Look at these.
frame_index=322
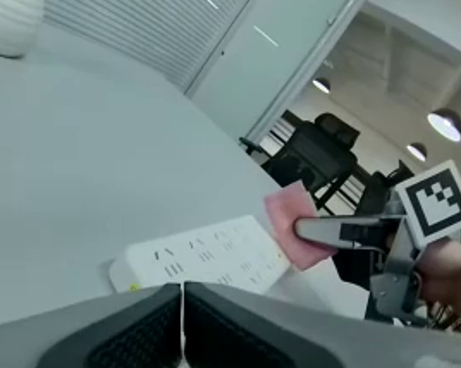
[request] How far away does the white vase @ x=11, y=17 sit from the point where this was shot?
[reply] 248 mm
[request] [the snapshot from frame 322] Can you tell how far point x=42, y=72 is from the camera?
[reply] 331 mm
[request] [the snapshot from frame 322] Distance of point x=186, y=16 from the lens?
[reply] 952 mm
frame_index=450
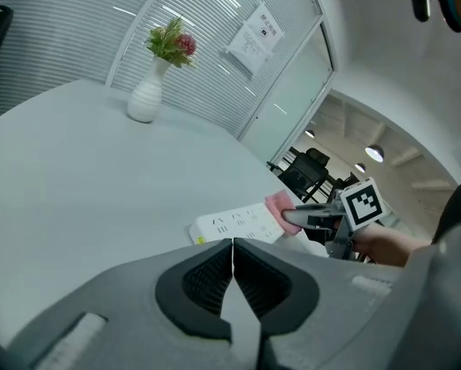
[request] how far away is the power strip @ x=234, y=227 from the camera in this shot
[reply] 198 mm
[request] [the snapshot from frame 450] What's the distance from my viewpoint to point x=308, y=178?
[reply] 1702 mm
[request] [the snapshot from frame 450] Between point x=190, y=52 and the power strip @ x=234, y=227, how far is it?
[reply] 474 mm
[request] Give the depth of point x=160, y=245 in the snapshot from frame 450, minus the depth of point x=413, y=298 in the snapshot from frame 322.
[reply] -96 mm
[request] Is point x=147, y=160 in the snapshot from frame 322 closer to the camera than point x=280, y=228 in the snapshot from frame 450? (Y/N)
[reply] N
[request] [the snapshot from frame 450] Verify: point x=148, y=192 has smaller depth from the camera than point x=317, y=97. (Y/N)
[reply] Y
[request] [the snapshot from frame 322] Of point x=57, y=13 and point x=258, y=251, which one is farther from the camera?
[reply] point x=57, y=13
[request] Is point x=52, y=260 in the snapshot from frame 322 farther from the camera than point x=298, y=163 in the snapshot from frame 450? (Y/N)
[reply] N
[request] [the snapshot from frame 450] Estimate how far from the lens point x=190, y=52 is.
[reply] 279 mm
